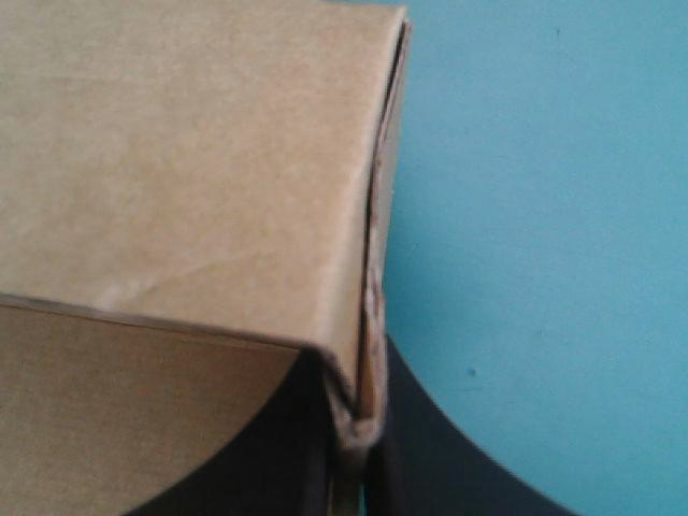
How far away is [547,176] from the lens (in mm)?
258

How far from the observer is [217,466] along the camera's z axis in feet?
0.230

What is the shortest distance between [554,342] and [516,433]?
0.048 meters

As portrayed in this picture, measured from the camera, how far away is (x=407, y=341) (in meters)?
0.263

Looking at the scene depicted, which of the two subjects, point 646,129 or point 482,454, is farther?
point 646,129

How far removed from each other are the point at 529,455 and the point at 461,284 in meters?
0.087

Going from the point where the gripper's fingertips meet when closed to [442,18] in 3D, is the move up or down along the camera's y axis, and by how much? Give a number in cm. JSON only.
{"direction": "up", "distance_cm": 13.8}

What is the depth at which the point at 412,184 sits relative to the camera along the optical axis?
265 mm

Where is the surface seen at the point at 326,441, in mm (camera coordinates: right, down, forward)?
(-2, 31, 79)

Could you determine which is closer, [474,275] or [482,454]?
[482,454]

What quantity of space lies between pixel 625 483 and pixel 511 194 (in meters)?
0.146

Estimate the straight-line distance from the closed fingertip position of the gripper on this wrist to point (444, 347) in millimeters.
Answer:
149

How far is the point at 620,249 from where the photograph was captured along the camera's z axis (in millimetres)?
254

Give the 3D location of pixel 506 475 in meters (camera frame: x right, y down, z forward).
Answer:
(0.021, 0.032, 0.070)

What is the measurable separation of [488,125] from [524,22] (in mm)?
52

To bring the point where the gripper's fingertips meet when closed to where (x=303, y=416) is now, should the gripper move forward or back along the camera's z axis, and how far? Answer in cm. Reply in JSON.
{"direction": "back", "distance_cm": 3.9}

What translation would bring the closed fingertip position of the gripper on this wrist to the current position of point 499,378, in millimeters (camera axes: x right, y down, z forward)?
(75, 39, 137)

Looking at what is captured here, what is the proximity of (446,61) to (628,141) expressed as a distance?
0.309ft

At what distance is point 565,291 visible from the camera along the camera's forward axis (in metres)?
0.256

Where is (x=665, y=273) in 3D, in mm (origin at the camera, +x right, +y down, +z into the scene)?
(152, 19, 252)

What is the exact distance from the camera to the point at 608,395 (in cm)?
25.4

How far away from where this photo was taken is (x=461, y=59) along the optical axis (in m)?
0.264

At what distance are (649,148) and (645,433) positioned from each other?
5.29 inches

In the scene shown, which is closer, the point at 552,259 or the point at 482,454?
the point at 482,454

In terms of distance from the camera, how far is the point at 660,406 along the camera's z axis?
0.826 ft
